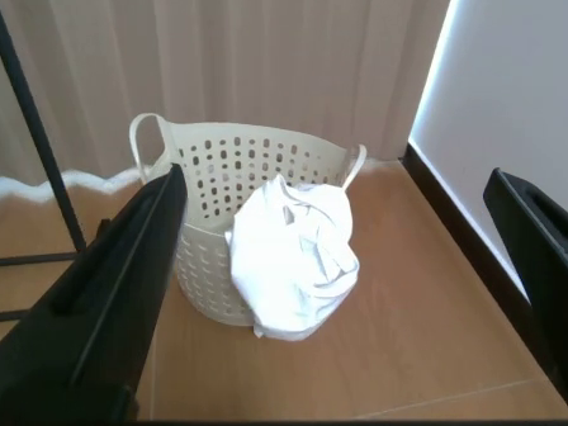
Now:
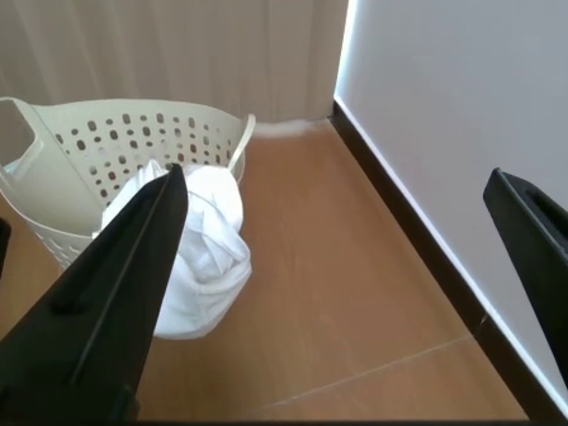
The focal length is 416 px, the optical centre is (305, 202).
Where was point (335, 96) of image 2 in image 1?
[409, 140]
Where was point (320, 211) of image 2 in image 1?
[394, 243]
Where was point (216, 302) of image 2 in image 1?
[325, 305]
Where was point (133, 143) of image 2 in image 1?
[238, 164]
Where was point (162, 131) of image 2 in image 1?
[266, 155]
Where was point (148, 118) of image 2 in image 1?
[256, 142]
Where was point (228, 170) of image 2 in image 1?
[343, 190]
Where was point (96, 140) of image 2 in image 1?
[209, 157]
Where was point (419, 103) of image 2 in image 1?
[501, 149]
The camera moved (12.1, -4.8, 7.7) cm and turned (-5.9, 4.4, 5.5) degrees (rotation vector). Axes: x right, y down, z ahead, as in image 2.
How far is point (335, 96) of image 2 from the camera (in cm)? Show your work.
Same point in image 1: (409, 140)
Lens distortion: small
With the camera's turn undone = (409, 140) rotated by (5.9, -4.4, -5.5) degrees = (369, 88)
Parallax in x = 369 - 335 = 34 px
Pixels from centre = 369 - 305 = 64 px
Depth = (focal length * move right - pixels from centre * move ahead) / parallax = (416 * 12.1 - 64 * 7.7) / 34 = (5033.6 - 492.8) / 34 = 4540.8 / 34 = 133.6 cm
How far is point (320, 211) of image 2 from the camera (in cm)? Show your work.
Same point in image 1: (394, 243)
Lens distortion: small
With the camera's turn undone = (394, 243) rotated by (5.9, -4.4, -5.5) degrees = (362, 193)
Parallax in x = 362 - 320 = 42 px
Pixels from centre = 362 - 305 = 57 px
Depth = (focal length * move right - pixels from centre * move ahead) / parallax = (416 * 12.1 - 57 * 7.7) / 42 = (5033.6 - 438.9) / 42 = 4594.7 / 42 = 109.4 cm
